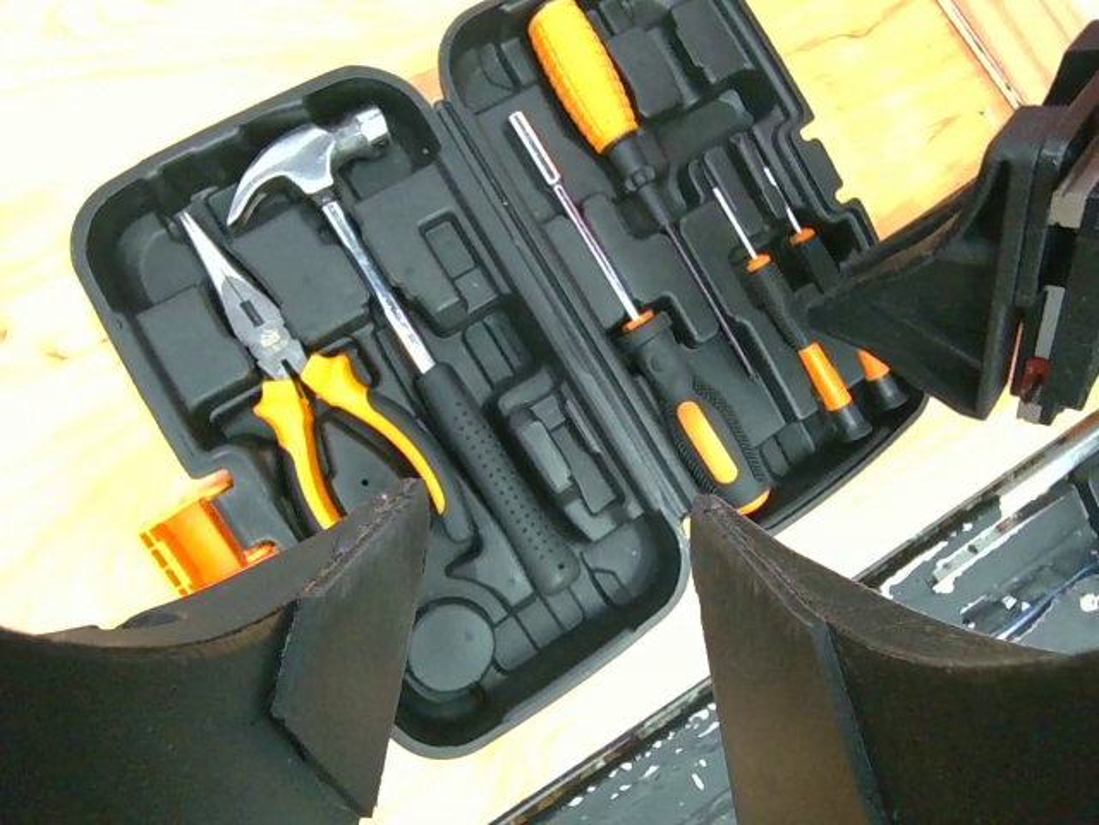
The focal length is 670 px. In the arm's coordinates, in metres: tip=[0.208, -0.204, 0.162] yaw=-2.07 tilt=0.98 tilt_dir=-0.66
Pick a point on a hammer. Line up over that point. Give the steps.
Hammer: pixel (306, 155)
Where the gripper would land: (485, 489)
Error right in the picture ≈ -0.075 m
Error up in the picture ≈ 0.128 m
Picture right, in the arm's axes = (cos(yaw), sin(yaw)) = (cos(-2.07), sin(-2.07)) = (-0.479, -0.878)
Picture up, in the arm's axes = (-sin(yaw), cos(yaw)) = (0.878, -0.479)
Move = error right × picture right + error up × picture up = -0.075 × (-0.479, -0.878) + 0.128 × (0.878, -0.479) = (0.148, 0.005) m
Target = tip + move = (0.208, -0.204) + (0.148, 0.005) = (0.356, -0.199) m
Length of the move = √(0.148² + 0.005²) = 0.148 m
Lined up before the move (within 0.02 m)? 0.148 ≥ 0.02, so no
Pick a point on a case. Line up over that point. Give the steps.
Case: pixel (493, 275)
Where the gripper would land: (485, 489)
Error right in the picture ≈ 0.000 m
Error up in the picture ≈ 0.086 m
Picture right, in the arm's axes = (cos(yaw), sin(yaw)) = (cos(-2.07), sin(-2.07)) = (-0.479, -0.878)
Picture up, in the arm's axes = (-sin(yaw), cos(yaw)) = (0.878, -0.479)
Move = error right × picture right + error up × picture up = 0.000 × (-0.479, -0.878) + 0.086 × (0.878, -0.479) = (0.076, -0.041) m
Target = tip + move = (0.208, -0.204) + (0.076, -0.041) = (0.284, -0.245) m
Length of the move = √(0.076² + (-0.041)²) = 0.086 m
Lined up before the move (within 0.02 m)? 0.086 ≥ 0.02, so no
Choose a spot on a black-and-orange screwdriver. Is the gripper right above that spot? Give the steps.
Black-and-orange screwdriver: pixel (765, 274)
Where the gripper would land: (485, 489)
Error right in the picture ≈ 0.121 m
Error up in the picture ≈ 0.099 m
Picture right, in the arm's axes = (cos(yaw), sin(yaw)) = (cos(-2.07), sin(-2.07)) = (-0.479, -0.878)
Picture up, in the arm's axes = (-sin(yaw), cos(yaw)) = (0.878, -0.479)
Move = error right × picture right + error up × picture up = 0.121 × (-0.479, -0.878) + 0.099 × (0.878, -0.479) = (0.029, -0.154) m
Target = tip + move = (0.208, -0.204) + (0.029, -0.154) = (0.237, -0.358) m
Length of the move = √(0.029² + (-0.154)²) = 0.157 m
Lined up (within 0.02 m)? 0.157 ≥ 0.02, so no
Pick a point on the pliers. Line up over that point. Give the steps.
Pliers: pixel (253, 317)
Where the gripper would land: (485, 489)
Error right in the picture ≈ -0.091 m
Error up in the picture ≈ 0.063 m
Picture right, in the arm's axes = (cos(yaw), sin(yaw)) = (cos(-2.07), sin(-2.07)) = (-0.479, -0.878)
Picture up, in the arm's axes = (-sin(yaw), cos(yaw)) = (0.878, -0.479)
Move = error right × picture right + error up × picture up = -0.091 × (-0.479, -0.878) + 0.063 × (0.878, -0.479) = (0.099, 0.050) m
Target = tip + move = (0.208, -0.204) + (0.099, 0.050) = (0.307, -0.154) m
Length of the move = √(0.099² + 0.050²) = 0.111 m
Lined up before the move (within 0.02 m)? 0.111 ≥ 0.02, so no
